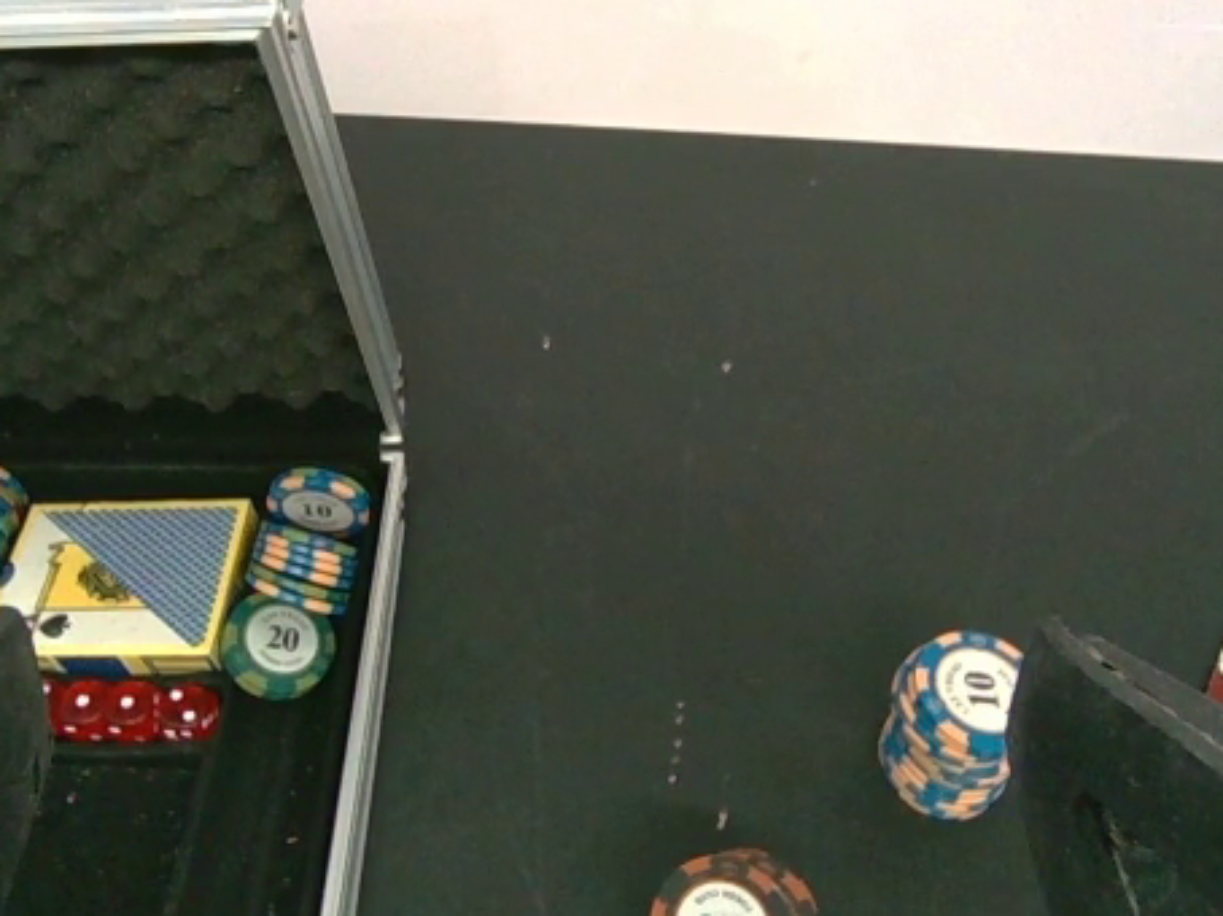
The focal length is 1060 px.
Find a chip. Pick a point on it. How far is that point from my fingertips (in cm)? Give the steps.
Where the fingertips would meet: pixel (529, 686), depth ≈ 9.6 cm
Chip: pixel (731, 906), depth ≈ 29.4 cm
Forward = object depth − fingertip depth = 29.4 − 9.6 = 19.8 cm
Right of the fingertips ≈ 5.8 cm
Down from the fingertips ≈ 13.1 cm
Distance = √(forward² + right² + down²) = √(19.8² + 5.8² + 13.1²) = 24.4 cm
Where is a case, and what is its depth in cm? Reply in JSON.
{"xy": [25, 219], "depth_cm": 33.3}
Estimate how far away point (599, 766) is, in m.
0.362
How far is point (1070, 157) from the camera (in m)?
0.593
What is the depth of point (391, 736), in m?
0.372
